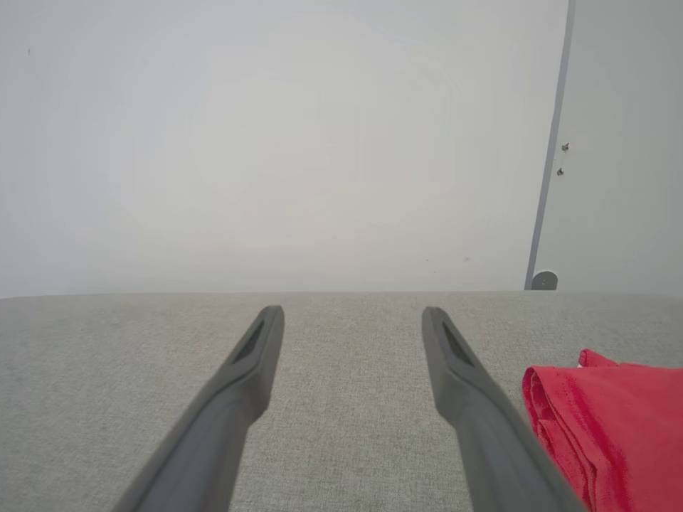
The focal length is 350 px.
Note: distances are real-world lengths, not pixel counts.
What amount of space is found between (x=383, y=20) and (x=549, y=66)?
8.84 inches

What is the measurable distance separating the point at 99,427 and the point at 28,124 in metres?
0.600

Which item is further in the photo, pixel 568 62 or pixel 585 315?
pixel 568 62

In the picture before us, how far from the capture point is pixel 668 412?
20.4 cm

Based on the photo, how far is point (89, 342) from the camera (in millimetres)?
382

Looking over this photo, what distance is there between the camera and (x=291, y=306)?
16.36 inches

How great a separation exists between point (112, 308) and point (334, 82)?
1.402ft

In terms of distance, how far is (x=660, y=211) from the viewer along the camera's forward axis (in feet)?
1.704

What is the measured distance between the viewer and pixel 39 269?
2.470 ft

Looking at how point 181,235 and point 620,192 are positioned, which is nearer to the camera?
point 620,192

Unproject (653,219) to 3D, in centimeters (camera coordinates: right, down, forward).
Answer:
(48.3, -5.7, 52.7)

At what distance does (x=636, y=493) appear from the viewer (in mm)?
175

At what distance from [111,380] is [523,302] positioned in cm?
42.0

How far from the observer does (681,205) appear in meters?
0.508

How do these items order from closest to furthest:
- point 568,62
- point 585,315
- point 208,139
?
point 585,315, point 568,62, point 208,139

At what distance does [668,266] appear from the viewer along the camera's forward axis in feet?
1.832

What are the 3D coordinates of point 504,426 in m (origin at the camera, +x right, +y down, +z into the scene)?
(0.030, 0.031, 0.063)

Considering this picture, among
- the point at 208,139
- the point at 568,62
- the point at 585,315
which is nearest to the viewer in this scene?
the point at 585,315

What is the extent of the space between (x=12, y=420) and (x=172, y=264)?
42.7 centimetres

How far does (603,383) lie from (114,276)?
0.816 metres

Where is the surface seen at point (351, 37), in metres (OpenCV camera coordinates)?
(0.014, -0.293, 0.469)

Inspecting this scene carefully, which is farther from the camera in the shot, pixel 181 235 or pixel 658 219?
pixel 181 235

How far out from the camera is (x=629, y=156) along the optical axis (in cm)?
49.1
